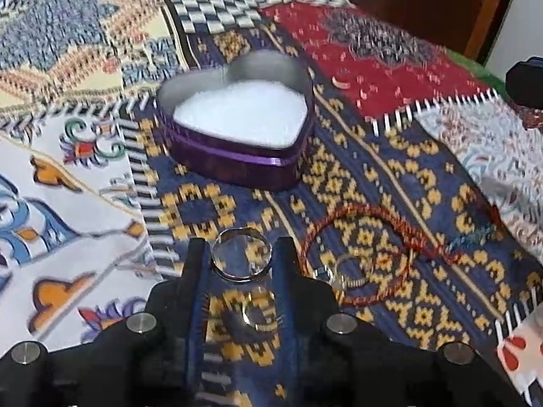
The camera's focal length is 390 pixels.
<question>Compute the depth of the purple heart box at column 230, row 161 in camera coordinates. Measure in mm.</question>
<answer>Around 209mm.</answer>
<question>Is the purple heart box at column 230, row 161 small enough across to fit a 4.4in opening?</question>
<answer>yes</answer>
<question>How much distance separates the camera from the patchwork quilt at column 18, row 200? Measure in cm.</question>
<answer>18.1cm.</answer>
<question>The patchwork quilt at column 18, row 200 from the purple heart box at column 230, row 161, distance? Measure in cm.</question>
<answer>Somewhere around 12.0cm.</answer>
